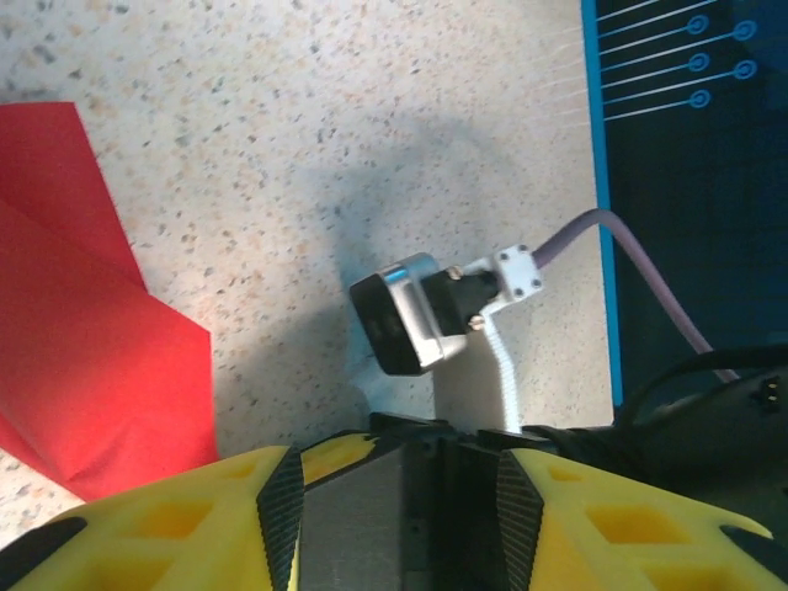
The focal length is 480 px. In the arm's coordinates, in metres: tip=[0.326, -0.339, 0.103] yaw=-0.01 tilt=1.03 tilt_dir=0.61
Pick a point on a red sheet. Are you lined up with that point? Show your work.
Red sheet: at (107, 399)
Going straight down, the gripper lands at: (169, 413)
Error right in the picture ≈ -0.018 m
Error up in the picture ≈ 0.007 m
Picture right, in the arm's axes = (cos(yaw), sin(yaw)) = (cos(-0.01), sin(-0.01)) = (1.000, -0.010)
Picture up, in the arm's axes = (-sin(yaw), cos(yaw)) = (0.010, 1.000)
Move = error right · picture right + error up · picture up = -0.018 · (1.000, -0.010) + 0.007 · (0.010, 1.000) = (-0.018, 0.007) m
Target = tip + move = (0.326, -0.339) + (-0.018, 0.007) = (0.308, -0.332) m
Length of the move = √((-0.018)² + 0.007²) = 0.019 m
Lined up (within 0.02 m)? 0.019 < 0.02, so yes
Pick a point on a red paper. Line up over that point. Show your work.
Red paper: at (51, 175)
Going straight down, the gripper lands at: (169, 413)
Error right in the picture ≈ -0.033 m
Error up in the picture ≈ 0.068 m
Picture right, in the arm's axes = (cos(yaw), sin(yaw)) = (cos(-0.01), sin(-0.01)) = (1.000, -0.010)
Picture up, in the arm's axes = (-sin(yaw), cos(yaw)) = (0.010, 1.000)
Move = error right · picture right + error up · picture up = -0.033 · (1.000, -0.010) + 0.068 · (0.010, 1.000) = (-0.032, 0.068) m
Target = tip + move = (0.326, -0.339) + (-0.032, 0.068) = (0.294, -0.271) m
Length of the move = √((-0.032)² + 0.068²) = 0.075 m
Already lined up (within 0.02 m)? 0.075 ≥ 0.02, so no
